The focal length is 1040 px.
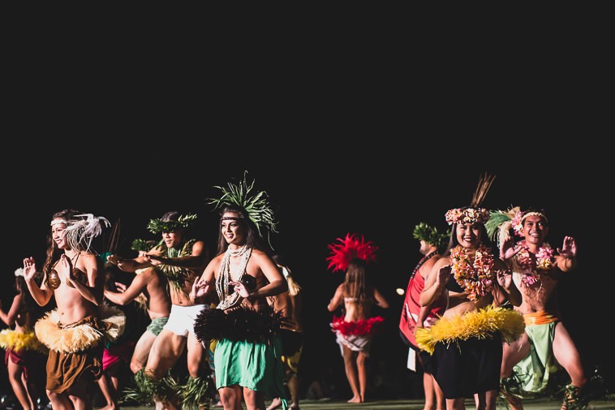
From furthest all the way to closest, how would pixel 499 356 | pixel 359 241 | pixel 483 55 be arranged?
1. pixel 483 55
2. pixel 359 241
3. pixel 499 356

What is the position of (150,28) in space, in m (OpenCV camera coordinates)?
(-1.66, -1.87, 10.99)

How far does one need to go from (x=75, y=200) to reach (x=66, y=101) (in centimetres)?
106

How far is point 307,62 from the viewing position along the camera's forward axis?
11722 millimetres

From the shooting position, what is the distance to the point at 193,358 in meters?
6.63

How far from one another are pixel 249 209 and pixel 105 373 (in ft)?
14.6

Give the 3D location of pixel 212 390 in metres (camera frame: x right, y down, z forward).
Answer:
(-0.63, 1.22, 6.84)

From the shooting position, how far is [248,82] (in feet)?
38.4

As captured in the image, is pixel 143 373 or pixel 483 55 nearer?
pixel 143 373

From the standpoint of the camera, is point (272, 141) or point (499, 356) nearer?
point (499, 356)

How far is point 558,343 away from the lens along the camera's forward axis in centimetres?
631

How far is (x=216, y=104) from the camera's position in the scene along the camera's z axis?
11.7 meters

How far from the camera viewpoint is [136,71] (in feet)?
36.9

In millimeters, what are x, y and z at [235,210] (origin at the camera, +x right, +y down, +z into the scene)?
(-391, 31, 5651)

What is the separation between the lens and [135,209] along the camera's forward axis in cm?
1142

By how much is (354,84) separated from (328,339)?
2970 mm

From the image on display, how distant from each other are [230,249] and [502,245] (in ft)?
6.35

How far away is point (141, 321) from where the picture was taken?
11.1 m

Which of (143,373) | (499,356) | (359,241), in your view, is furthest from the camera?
(359,241)

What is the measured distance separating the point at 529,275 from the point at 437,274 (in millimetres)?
1296

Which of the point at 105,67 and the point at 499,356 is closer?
the point at 499,356

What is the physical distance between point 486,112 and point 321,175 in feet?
6.77

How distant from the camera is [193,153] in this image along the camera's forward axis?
1171 cm
